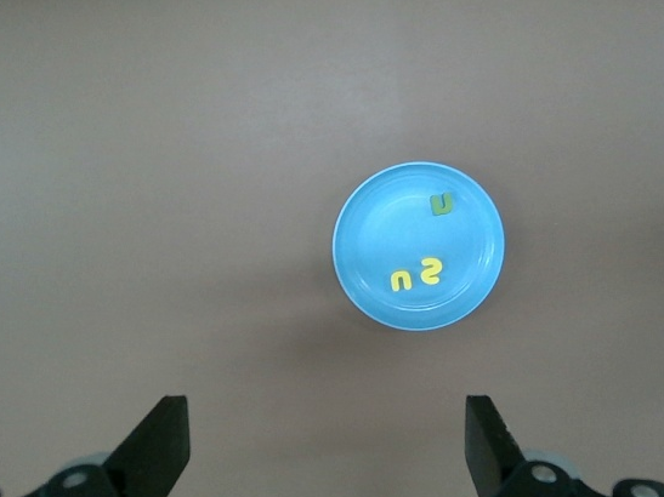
Q1. Pushed sideways the short way to the frame's border, which border does the yellow letter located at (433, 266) hit, left or right? Return JSON.
A1. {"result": "right"}

Q2. Of the left or right border of the picture, which does the yellow letter sit nearer to? Return JSON.
A2. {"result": "right"}

